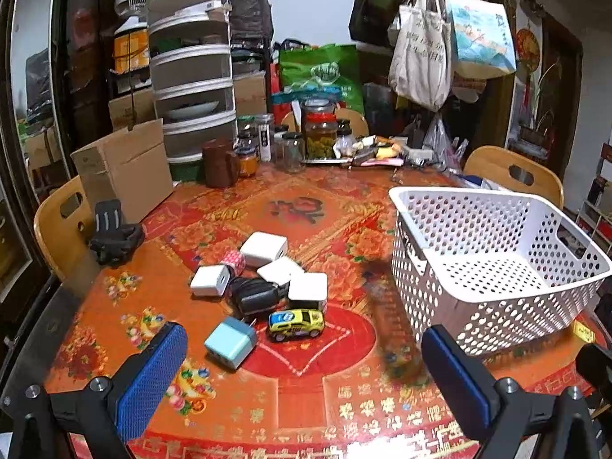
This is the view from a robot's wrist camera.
Would panning the wrist camera slightly right bring the cardboard box at <125, 168> nearer the image centre?
no

The white perforated basket at <496, 276> gets reached by a sideways scan starting at the image centre if the scan goes which way, right or left?
right

